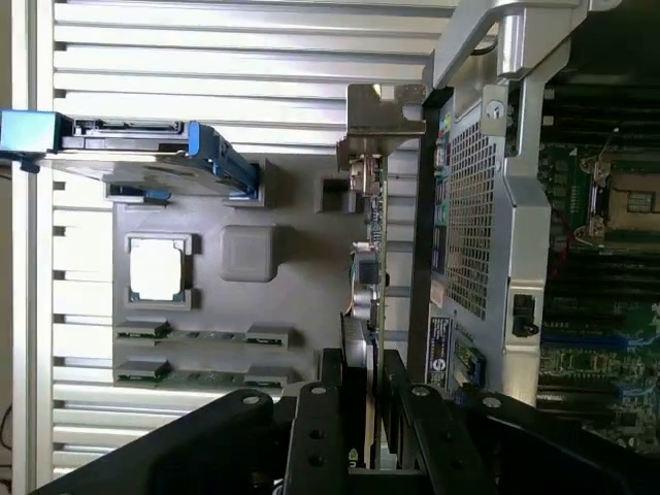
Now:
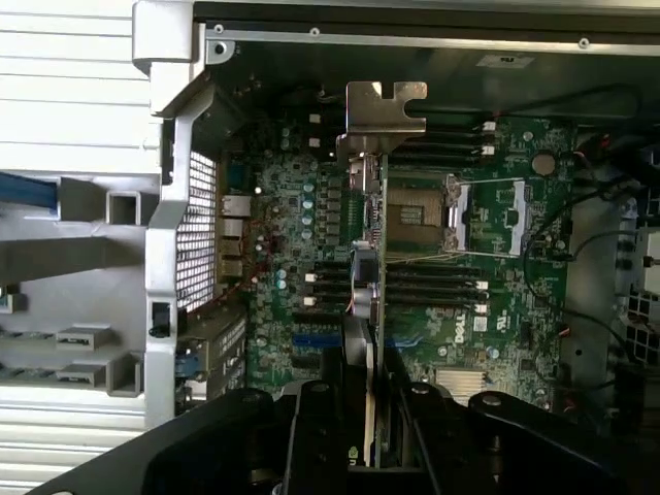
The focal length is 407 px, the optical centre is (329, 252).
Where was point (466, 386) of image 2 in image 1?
out of view
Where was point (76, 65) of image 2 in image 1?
[260, 37]
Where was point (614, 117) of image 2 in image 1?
out of view
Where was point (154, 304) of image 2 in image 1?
[515, 297]
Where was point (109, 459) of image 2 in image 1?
on the gripper
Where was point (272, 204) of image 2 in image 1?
hidden
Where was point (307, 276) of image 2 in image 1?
hidden
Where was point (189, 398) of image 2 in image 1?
hidden
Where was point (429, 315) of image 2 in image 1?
[655, 310]
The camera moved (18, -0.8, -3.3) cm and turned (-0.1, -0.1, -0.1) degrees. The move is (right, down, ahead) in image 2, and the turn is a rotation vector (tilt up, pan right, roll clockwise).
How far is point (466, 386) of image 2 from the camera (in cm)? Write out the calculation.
Same point in image 1: out of view, so can't triangulate
Depth ~ 36.0 cm
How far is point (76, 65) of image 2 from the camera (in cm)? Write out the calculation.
Same point in image 1: (260, 37)
Lens distortion: small
With the camera's turn undone = (260, 37) rotated by (0.1, 0.1, 0.1) degrees = (261, 36)
Parallax in x = 261 - 76 = 185 px
Pixels from centre = 261 - 329 = -68 px
Depth = (focal length * move right - pixels from centre * move ahead) / parallax = (407 * 18 - (-68) * (-3.3)) / 185 = (7326 - 224.4) / 185 = 7101.6 / 185 = 38.4 cm
